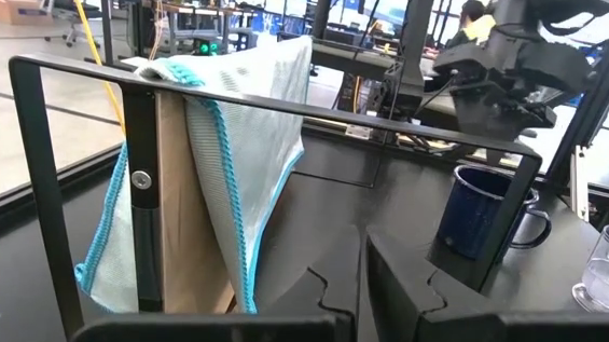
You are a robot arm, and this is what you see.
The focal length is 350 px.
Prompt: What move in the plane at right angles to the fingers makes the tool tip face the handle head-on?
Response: 24.5 centimeters right and 18.7 centimeters down

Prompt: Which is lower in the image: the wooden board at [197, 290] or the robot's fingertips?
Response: the wooden board at [197, 290]

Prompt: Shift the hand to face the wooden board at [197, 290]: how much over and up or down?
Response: 8.5 centimeters left and 6.8 centimeters down

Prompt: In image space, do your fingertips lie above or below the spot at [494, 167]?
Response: below

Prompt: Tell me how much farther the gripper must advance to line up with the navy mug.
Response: 27.5 centimeters

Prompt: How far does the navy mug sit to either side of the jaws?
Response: 14.3 centimeters right

